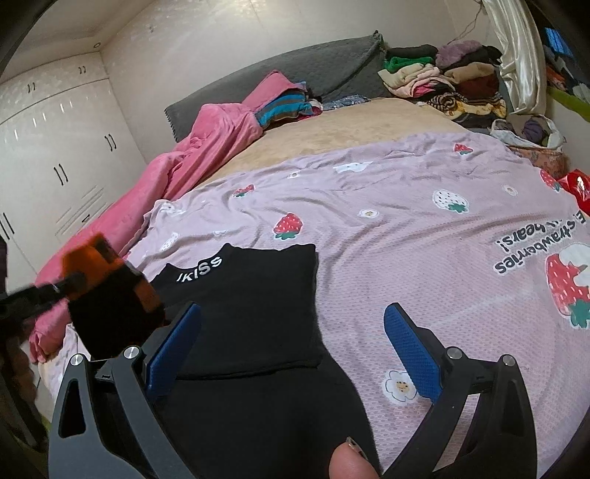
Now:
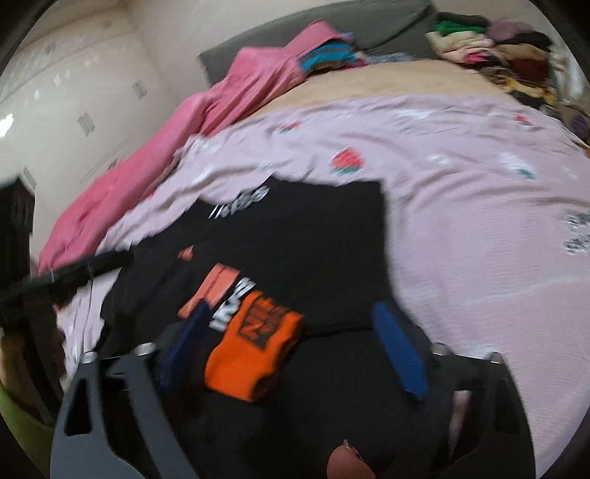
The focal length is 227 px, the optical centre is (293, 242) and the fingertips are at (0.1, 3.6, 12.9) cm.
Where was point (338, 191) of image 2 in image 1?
[279, 256]
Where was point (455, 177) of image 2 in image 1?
[383, 228]
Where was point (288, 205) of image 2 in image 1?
[239, 271]
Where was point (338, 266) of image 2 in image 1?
[275, 320]
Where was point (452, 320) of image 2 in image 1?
[366, 354]
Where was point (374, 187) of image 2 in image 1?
[309, 249]
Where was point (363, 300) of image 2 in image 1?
[296, 344]
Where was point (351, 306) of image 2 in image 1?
[284, 350]
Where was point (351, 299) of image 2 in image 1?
[284, 345]
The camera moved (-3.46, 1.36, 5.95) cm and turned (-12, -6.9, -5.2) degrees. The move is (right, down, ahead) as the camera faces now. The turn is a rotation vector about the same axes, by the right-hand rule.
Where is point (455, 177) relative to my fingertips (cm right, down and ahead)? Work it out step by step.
In image 1: (383, 228)
Lens distortion: too large to triangulate
Estimated depth ≈ 22.1 cm
Right of the camera ≈ 20.3 cm
Down from the camera ≈ -8.1 cm
Offset = (right, down, depth) − fingertips = (20.3, -8.1, 22.1) − (0.1, 3.6, 12.9) = (20.2, -11.7, 9.2) cm
Between the fingers? no
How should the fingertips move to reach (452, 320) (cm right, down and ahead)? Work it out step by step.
In image 1: (366, 354)
Lens distortion: too large to triangulate
Estimated depth ≈ 13.1 cm
Right of the camera ≈ 11.9 cm
Down from the camera ≈ 5.8 cm
Offset = (right, down, depth) − fingertips = (11.9, 5.8, 13.1) − (0.1, 3.6, 12.9) = (11.8, 2.2, 0.2) cm
Between the fingers? no
